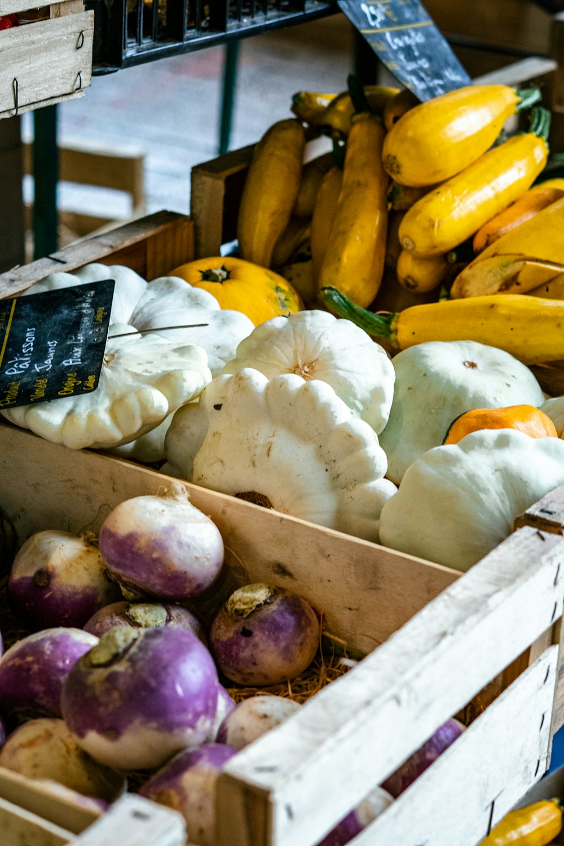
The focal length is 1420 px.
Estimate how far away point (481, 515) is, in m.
0.874
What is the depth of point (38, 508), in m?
0.971
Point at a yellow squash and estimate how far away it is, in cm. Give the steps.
Pixel: (358, 216)
Edge pixels: (352, 298), (369, 113)
Size in the image = sqrt((369 - 352)^2 + (298 - 113)^2) = 186 px
True size: about 15.4 cm
Distance from the camera = focal length * true size / size in the image = 1420 * 15.4 / 186 = 117.6 cm
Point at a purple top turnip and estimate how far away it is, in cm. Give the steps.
Pixel: (142, 697)
Edge pixels: (69, 727), (213, 665)
Size in the image = sqrt((213 - 69)^2 + (727 - 665)^2) = 157 px
True size: about 8.4 cm
Distance from the camera = focal length * true size / size in the image = 1420 * 8.4 / 157 = 76.0 cm
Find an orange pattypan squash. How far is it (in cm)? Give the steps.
Pixel: (242, 286)
Edge pixels: (177, 267), (303, 306)
Size in the image = sqrt((303 - 177)^2 + (306 - 267)^2) = 132 px
True size: about 10.7 cm
Distance from the camera = focal length * true size / size in the image = 1420 * 10.7 / 132 = 115.1 cm
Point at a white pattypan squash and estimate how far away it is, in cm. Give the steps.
Pixel: (283, 449)
Edge pixels: (177, 412), (395, 490)
Size in the image = sqrt((395 - 177)^2 + (490 - 412)^2) = 232 px
True size: about 15.1 cm
Distance from the camera = focal length * true size / size in the image = 1420 * 15.1 / 232 = 92.4 cm
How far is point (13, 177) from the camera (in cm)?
145.9
